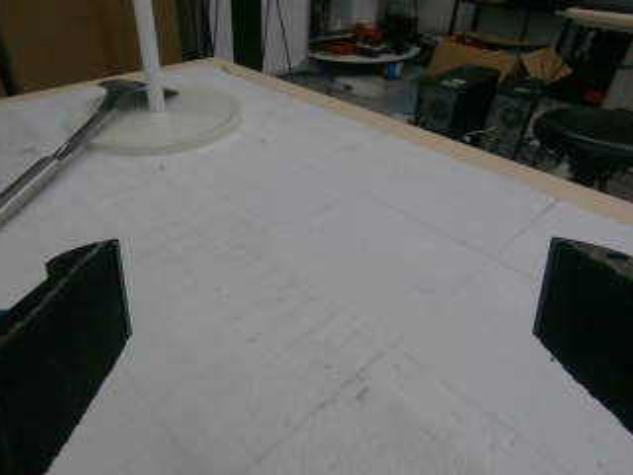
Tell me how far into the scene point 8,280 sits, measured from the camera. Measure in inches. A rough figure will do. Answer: 11in
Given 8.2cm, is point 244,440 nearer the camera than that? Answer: no
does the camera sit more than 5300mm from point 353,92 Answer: no
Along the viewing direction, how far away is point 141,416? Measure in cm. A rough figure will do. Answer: 21cm
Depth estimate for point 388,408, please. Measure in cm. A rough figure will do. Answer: 22cm
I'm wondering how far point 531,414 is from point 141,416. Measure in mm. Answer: 197mm
